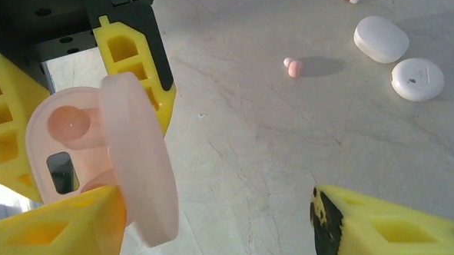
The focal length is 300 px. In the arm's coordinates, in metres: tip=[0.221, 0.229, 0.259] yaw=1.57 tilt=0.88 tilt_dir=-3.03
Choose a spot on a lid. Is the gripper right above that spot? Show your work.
Lid: pixel (143, 164)
Spot straight below the gripper: (249, 215)
Error right in the image: about -0.020 m
Error up in the image: about 0.009 m
Image right, in the arm's axes = (cos(yaw), sin(yaw)) = (cos(1.57), sin(1.57)) = (0.001, 1.000)
Image up, in the arm's axes = (-sin(yaw), cos(yaw)) = (-1.000, 0.001)
Move = error right * image right + error up * image up = -0.020 * (0.001, 1.000) + 0.009 * (-1.000, 0.001) = (-0.009, -0.020) m
New position = tip + move = (0.221, 0.229) + (-0.009, -0.020) = (0.212, 0.209) m
Distance to move = sqrt((-0.009)^2 + (-0.020)^2) = 0.022 m
Lined up (within 0.02 m)? 0.022 >= 0.02, so no
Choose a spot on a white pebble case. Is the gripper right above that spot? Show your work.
White pebble case: pixel (381, 40)
Spot straight below the gripper: (249, 215)
Error right in the image: about 0.160 m
Error up in the image: about 0.180 m
Image right, in the arm's axes = (cos(yaw), sin(yaw)) = (cos(1.57), sin(1.57)) = (0.001, 1.000)
Image up, in the arm's axes = (-sin(yaw), cos(yaw)) = (-1.000, 0.001)
Move = error right * image right + error up * image up = 0.160 * (0.001, 1.000) + 0.180 * (-1.000, 0.001) = (-0.180, 0.160) m
New position = tip + move = (0.221, 0.229) + (-0.180, 0.160) = (0.041, 0.389) m
Distance to move = sqrt((-0.180)^2 + 0.160^2) = 0.241 m
Lined up (within 0.02 m)? 0.241 >= 0.02, so no
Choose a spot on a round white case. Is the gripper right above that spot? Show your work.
Round white case: pixel (417, 79)
Spot straight below the gripper: (249, 215)
Error right in the image: about 0.187 m
Error up in the image: about 0.131 m
Image right, in the arm's axes = (cos(yaw), sin(yaw)) = (cos(1.57), sin(1.57)) = (0.001, 1.000)
Image up, in the arm's axes = (-sin(yaw), cos(yaw)) = (-1.000, 0.001)
Move = error right * image right + error up * image up = 0.187 * (0.001, 1.000) + 0.131 * (-1.000, 0.001) = (-0.131, 0.187) m
New position = tip + move = (0.221, 0.229) + (-0.131, 0.187) = (0.090, 0.416) m
Distance to move = sqrt((-0.131)^2 + 0.187^2) = 0.228 m
Lined up (within 0.02 m)? 0.228 >= 0.02, so no
